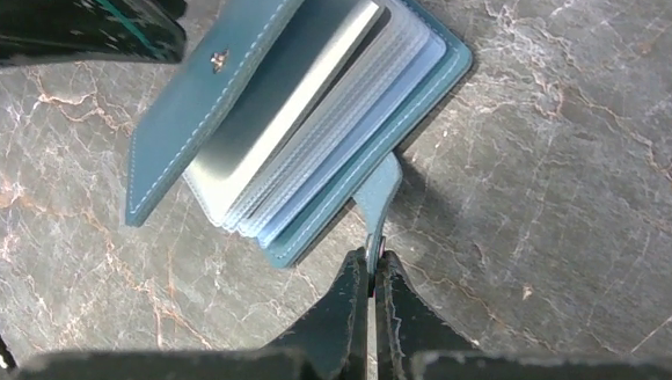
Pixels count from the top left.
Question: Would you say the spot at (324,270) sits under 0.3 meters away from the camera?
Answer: Yep

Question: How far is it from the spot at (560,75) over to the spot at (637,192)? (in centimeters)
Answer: 4.2 centimeters

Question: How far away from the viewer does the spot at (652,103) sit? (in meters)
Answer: 0.137 meters

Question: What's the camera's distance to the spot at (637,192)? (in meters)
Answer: 0.138 meters

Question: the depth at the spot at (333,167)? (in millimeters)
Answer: 167 millimeters

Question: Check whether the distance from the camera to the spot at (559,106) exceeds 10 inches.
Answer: Nope

